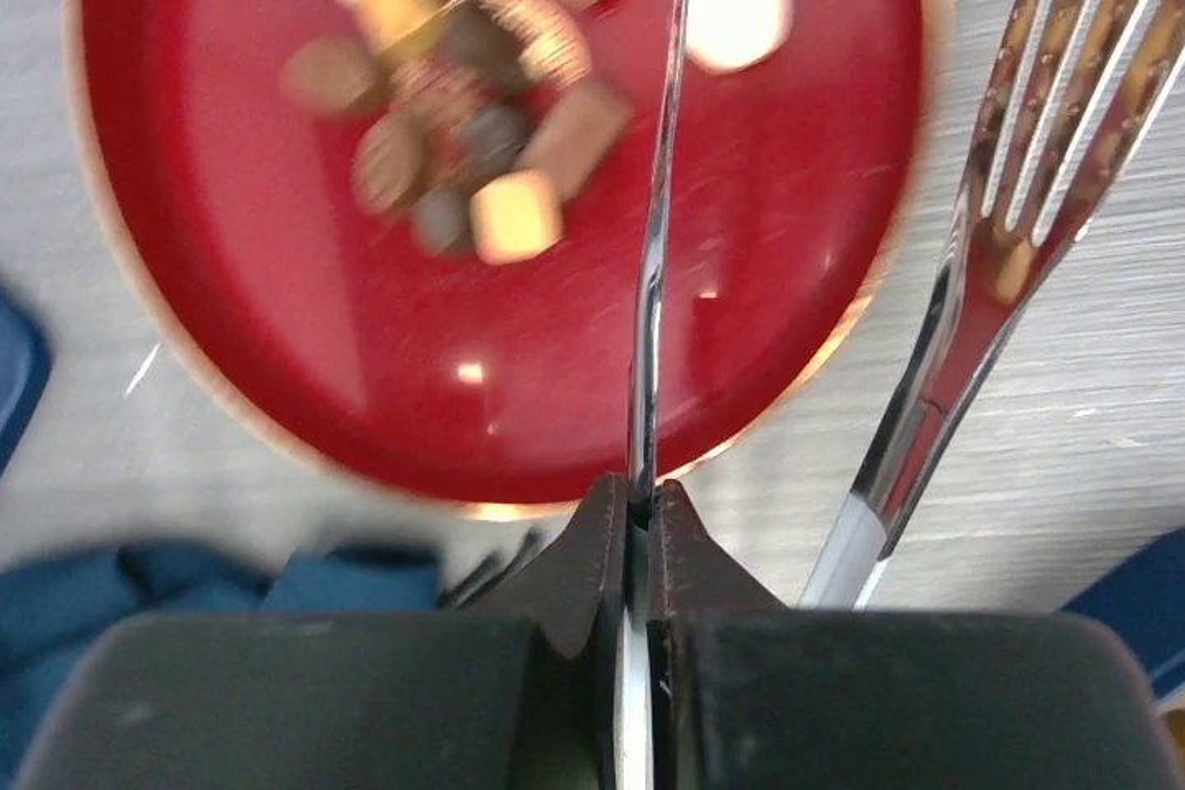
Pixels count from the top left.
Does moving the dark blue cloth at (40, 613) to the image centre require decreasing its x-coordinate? No.
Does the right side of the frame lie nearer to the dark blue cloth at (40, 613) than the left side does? No.
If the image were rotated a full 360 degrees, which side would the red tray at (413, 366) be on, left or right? Left.
